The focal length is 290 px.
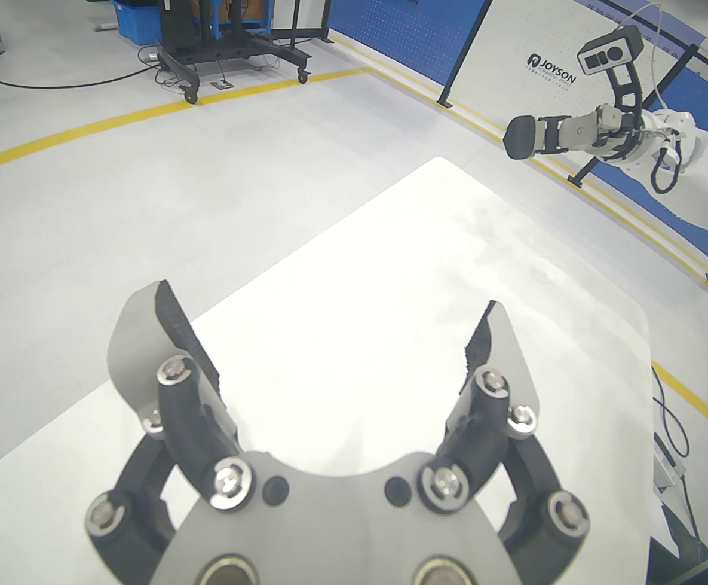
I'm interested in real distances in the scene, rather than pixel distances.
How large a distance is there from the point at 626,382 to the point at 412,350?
0.404 m

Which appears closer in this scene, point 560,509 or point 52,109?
point 560,509

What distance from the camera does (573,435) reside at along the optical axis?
1.237ft

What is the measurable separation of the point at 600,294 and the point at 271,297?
0.656 metres

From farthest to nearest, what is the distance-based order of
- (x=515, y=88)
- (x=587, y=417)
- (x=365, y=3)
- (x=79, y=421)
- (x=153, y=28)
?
1. (x=365, y=3)
2. (x=515, y=88)
3. (x=153, y=28)
4. (x=587, y=417)
5. (x=79, y=421)

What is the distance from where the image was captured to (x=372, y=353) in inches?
13.63

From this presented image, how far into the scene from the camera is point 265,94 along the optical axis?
6.261 ft

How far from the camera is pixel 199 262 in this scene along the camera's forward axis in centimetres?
104.5

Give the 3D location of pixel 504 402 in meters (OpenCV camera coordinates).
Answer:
(0.041, 0.030, 0.079)

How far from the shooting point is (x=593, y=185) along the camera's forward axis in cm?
251.7

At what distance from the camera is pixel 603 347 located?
499 millimetres

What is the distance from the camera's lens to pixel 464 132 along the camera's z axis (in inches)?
98.79

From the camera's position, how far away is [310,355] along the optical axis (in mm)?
320

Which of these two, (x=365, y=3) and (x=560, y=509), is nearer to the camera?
(x=560, y=509)

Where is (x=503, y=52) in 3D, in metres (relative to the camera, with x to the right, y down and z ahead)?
(1.252, -1.988, 2.282)

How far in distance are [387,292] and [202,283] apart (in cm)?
84.0

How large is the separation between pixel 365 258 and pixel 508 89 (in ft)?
9.660

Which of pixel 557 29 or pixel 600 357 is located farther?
pixel 557 29

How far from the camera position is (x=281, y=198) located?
136.9 cm

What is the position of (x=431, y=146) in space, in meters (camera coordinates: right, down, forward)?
(0.590, -1.107, 2.159)

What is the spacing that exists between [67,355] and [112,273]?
0.999 feet

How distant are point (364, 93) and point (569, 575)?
2.907 meters

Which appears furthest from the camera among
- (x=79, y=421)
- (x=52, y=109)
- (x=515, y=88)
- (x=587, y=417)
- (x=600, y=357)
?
(x=515, y=88)
